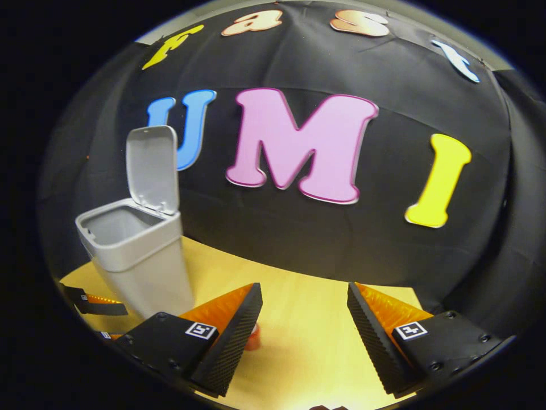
I'd like the distance from the camera to the spot at (297, 155).
(A) 19.1 centimetres
(B) 42.3 centimetres
(C) 28.5 centimetres
B
What distance separates the spot at (298, 93) from the spot at (206, 148)?
(A) 16.0 centimetres
(B) 30.7 centimetres
B
When you look at this picture and think about how far things are from the camera, which would you say is nearer, the spot at (206, 148) or the spot at (228, 317)?
(A) the spot at (206, 148)
(B) the spot at (228, 317)
B
If you measured from the camera, would the spot at (298, 93) or the spot at (380, 297) be closer?
(A) the spot at (298, 93)
(B) the spot at (380, 297)
B
What's the 3D distance the spot at (228, 317) to the spot at (447, 165)?
(A) 58.4 centimetres
(B) 119.9 centimetres
A
Compute the depth of the spot at (447, 165) in camera coordinates.
(A) 20.1 centimetres
(B) 31.1 centimetres
B
